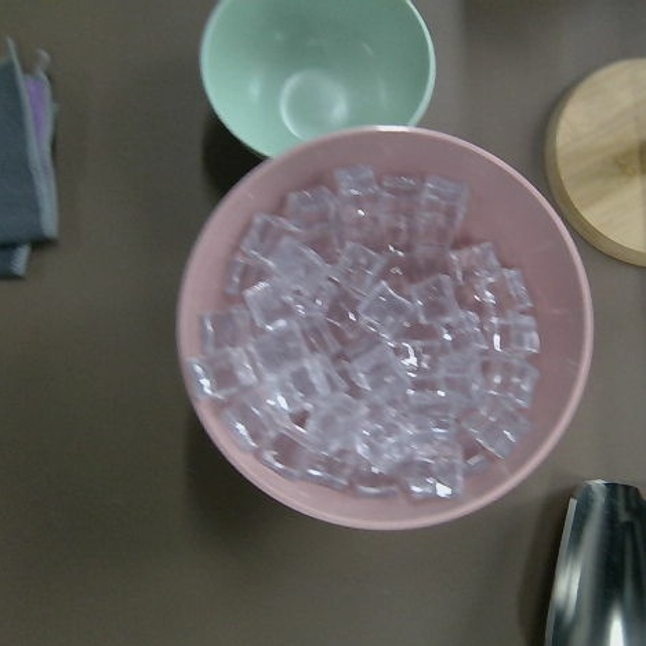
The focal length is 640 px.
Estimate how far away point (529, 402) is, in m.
0.349
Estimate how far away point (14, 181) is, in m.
0.394
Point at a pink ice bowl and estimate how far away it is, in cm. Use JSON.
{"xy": [380, 323], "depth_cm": 35.8}
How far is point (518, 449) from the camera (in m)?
0.335
